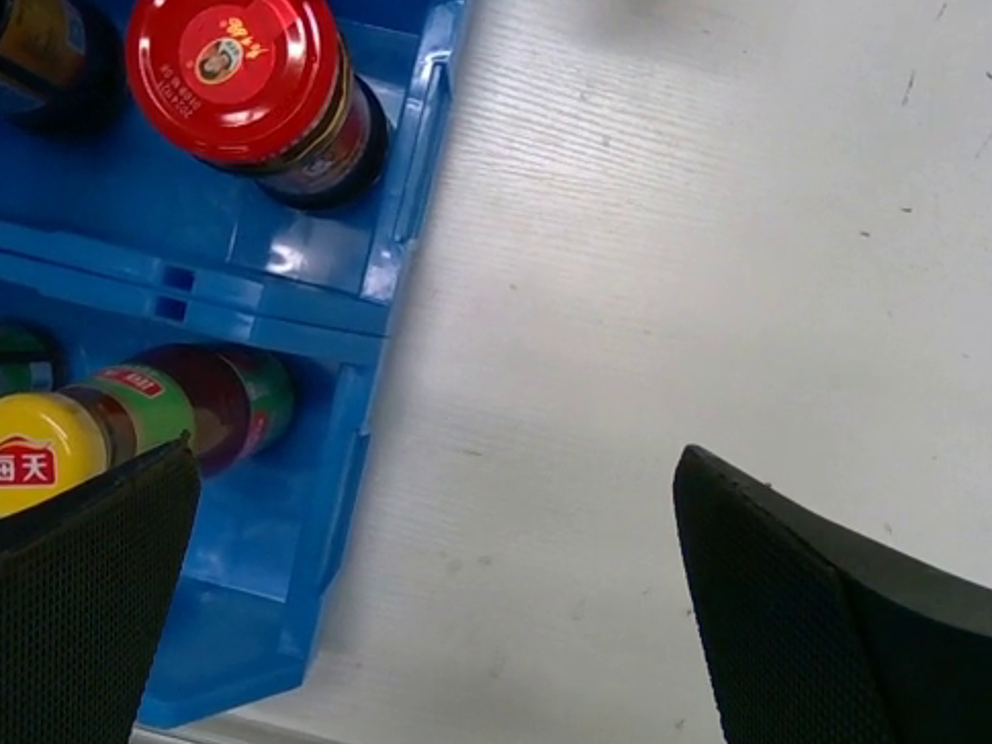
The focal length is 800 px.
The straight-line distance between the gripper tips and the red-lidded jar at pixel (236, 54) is 6.2 in.
